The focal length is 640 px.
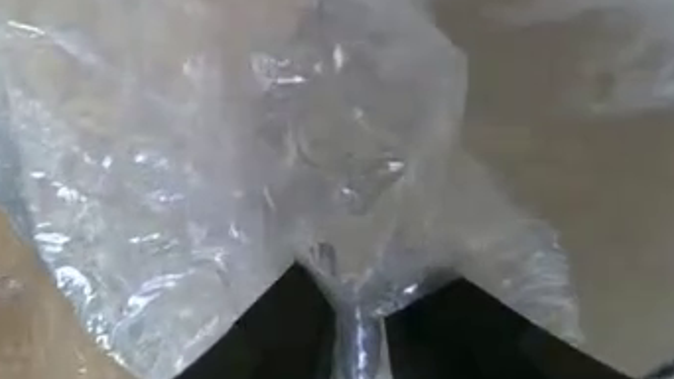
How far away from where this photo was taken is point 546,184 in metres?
0.208

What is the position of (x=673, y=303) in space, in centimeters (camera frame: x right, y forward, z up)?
(10.5, 20.5, -3.5)

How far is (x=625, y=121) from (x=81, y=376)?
0.215 m

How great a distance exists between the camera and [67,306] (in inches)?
9.51

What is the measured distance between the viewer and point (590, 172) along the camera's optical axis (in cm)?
20.5

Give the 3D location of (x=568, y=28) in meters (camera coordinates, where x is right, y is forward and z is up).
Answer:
(0.070, 0.195, 0.049)

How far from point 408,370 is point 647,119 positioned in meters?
0.146

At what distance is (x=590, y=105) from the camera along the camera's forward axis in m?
0.201

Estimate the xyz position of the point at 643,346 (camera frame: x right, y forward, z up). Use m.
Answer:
(0.097, 0.208, -0.049)

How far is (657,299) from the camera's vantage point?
20.6 centimetres

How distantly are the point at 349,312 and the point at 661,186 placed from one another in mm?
150

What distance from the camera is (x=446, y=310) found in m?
0.079

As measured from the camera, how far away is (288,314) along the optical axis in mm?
76

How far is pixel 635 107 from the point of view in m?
0.198

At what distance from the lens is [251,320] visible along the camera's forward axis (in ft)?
0.242
